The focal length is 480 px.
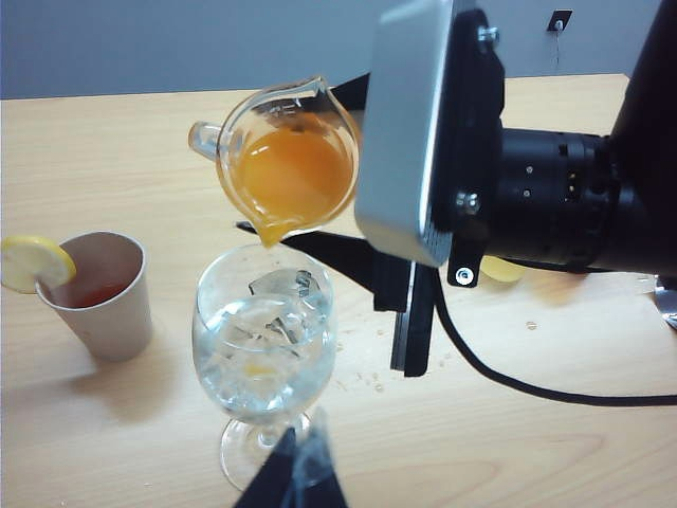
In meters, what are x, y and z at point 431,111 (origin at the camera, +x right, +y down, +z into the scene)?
(0.022, -0.037, 0.125)

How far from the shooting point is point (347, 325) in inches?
18.12

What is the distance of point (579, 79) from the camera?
0.854m

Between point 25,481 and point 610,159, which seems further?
point 25,481

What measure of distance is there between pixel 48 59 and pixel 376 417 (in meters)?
1.706

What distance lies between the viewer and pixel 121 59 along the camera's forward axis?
1.617 m

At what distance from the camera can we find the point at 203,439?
1.231ft

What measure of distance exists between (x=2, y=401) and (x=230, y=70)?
1598 mm

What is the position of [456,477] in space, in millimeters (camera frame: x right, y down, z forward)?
(85, 174, 378)

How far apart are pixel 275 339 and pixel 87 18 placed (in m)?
1.661

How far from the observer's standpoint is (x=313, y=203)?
20.0cm

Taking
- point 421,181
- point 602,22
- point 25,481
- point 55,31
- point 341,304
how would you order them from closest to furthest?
point 421,181 → point 25,481 → point 341,304 → point 55,31 → point 602,22

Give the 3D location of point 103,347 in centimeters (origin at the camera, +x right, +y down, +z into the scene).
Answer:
(-19.6, 7.4, 38.6)

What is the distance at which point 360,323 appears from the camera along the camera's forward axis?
463mm

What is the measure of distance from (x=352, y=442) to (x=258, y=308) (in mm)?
190

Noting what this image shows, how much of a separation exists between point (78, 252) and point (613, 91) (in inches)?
33.88

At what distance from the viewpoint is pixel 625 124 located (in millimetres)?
187

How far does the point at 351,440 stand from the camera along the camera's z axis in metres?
0.388

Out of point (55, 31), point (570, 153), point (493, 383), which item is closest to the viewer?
point (570, 153)

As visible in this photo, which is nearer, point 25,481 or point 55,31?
point 25,481

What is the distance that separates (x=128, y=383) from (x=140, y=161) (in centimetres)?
29.2

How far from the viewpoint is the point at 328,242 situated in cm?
21.1

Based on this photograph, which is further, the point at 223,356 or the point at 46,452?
the point at 46,452
